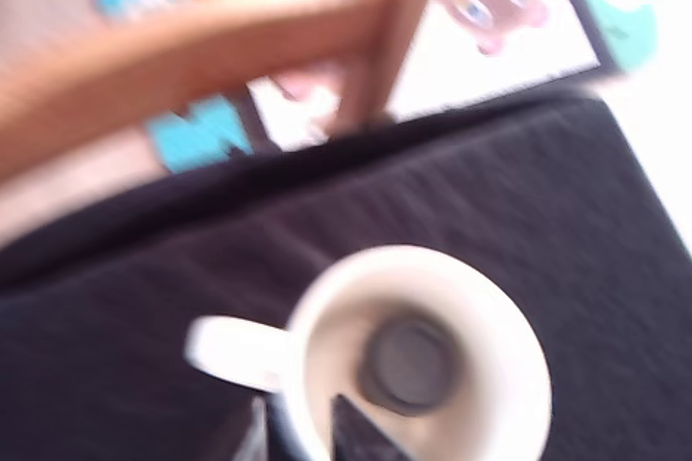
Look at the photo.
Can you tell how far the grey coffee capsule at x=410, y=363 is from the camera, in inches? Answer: About 9.3 inches
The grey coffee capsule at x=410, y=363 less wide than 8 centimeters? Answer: Yes
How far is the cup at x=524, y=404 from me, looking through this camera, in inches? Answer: About 8.3 inches
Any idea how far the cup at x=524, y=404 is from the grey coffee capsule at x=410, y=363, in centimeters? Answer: About 4.1 centimeters
